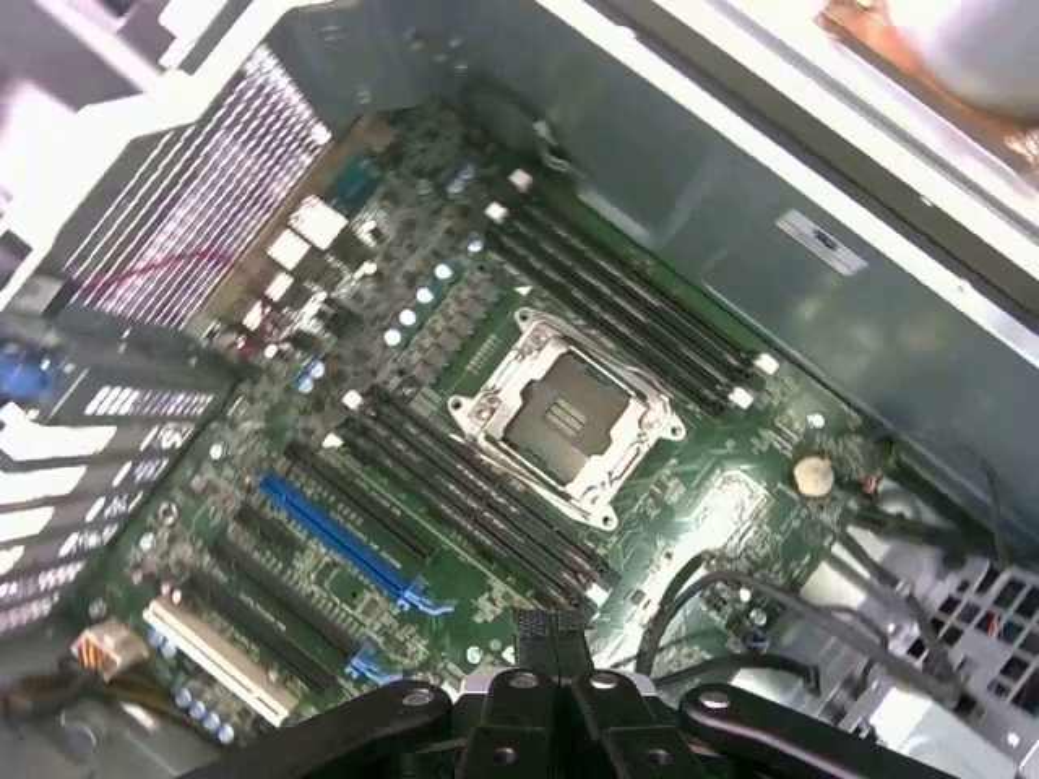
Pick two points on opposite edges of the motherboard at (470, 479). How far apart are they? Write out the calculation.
Real span ≈ 30.9 cm
Endpoints: (256, 734), (655, 259)
Span in the image = √((655 - 256)² + (734 - 259)²) = 620 px
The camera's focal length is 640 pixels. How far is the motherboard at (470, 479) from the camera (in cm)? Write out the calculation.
Distance = focal length × real span / span in the image = 640 × 30.9 / 620 = 31.9 cm
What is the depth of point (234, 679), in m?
0.305
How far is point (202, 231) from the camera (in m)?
0.255
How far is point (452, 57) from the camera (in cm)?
26.9
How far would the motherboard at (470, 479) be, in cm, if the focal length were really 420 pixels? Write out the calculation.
Distance = focal length × real span / span in the image = 420 × 30.9 / 620 = 20.9 cm
